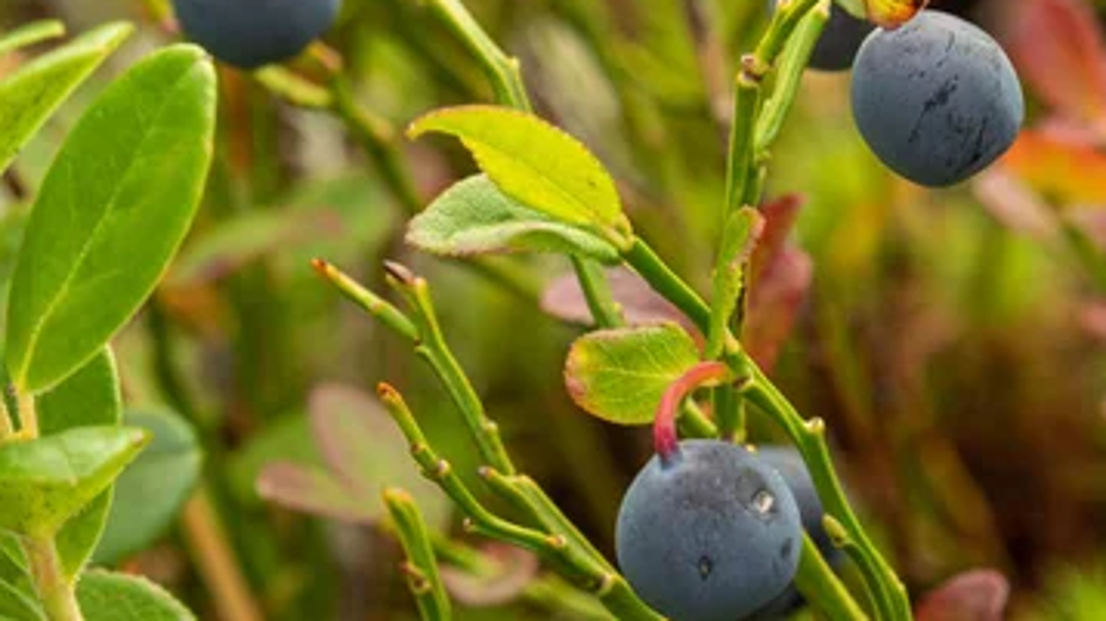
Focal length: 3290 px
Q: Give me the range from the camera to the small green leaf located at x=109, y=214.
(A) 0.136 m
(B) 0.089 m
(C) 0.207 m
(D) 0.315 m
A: (A)
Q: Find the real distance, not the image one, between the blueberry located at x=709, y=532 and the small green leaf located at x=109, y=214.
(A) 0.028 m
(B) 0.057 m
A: (A)
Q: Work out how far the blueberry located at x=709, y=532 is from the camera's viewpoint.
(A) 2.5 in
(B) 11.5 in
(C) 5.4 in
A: (C)
